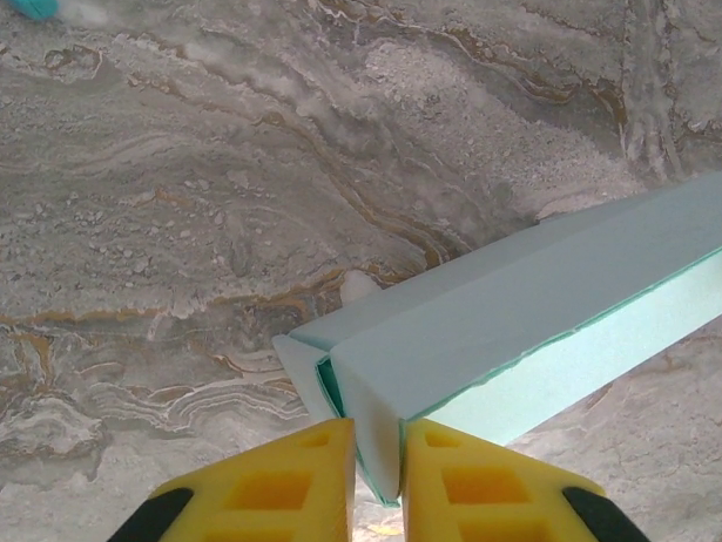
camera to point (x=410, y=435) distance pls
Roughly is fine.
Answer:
About 8 centimetres.
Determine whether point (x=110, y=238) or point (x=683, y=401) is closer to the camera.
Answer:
Point (x=110, y=238).
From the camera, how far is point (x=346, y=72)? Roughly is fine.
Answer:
About 23 centimetres.
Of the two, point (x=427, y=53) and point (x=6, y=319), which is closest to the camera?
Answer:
Point (x=6, y=319).
